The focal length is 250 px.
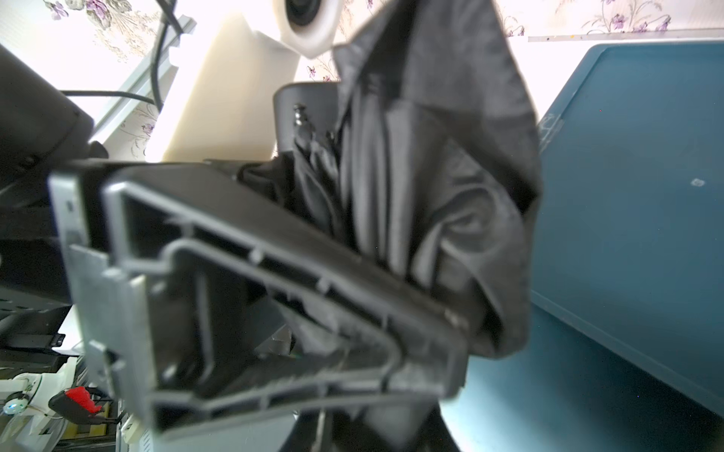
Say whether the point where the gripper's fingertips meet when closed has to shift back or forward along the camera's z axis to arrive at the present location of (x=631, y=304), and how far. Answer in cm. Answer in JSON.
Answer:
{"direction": "forward", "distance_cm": 2.7}

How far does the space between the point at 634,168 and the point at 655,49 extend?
0.10m

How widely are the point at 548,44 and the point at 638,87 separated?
1.574ft

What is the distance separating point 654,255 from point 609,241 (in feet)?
0.06

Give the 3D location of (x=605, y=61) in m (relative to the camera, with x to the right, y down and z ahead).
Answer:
(0.179, -0.113, 0.188)

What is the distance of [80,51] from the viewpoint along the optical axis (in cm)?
38.4

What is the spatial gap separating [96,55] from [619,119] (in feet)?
2.14

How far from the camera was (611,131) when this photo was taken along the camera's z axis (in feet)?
0.53

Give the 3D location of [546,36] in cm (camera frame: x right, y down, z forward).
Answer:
(38.3, -37.0, 53.3)

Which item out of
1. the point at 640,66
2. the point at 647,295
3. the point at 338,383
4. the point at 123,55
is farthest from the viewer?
the point at 123,55

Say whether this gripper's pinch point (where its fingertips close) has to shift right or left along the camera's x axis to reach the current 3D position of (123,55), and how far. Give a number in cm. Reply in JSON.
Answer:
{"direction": "left", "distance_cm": 39.1}

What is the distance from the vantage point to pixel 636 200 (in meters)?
0.14

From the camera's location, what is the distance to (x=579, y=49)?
0.48m

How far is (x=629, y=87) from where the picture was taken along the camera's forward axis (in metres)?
0.17

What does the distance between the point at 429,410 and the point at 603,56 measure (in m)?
0.26

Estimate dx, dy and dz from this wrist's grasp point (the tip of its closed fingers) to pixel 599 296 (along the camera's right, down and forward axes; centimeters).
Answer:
(12.0, -1.6, 3.5)

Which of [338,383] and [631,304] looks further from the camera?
[631,304]

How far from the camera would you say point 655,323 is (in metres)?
0.12

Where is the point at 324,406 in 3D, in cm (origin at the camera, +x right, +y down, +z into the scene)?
(-1.0, 4.3, 6.4)

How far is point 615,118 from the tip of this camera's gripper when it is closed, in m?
0.21

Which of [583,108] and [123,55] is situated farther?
[123,55]

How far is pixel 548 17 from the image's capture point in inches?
21.47

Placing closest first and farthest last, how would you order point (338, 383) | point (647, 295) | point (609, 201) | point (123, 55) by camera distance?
point (338, 383), point (647, 295), point (609, 201), point (123, 55)

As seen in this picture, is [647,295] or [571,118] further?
[571,118]

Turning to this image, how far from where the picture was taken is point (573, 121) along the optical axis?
18.0cm

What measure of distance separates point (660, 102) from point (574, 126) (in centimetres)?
4.2

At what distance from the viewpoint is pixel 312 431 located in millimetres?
63
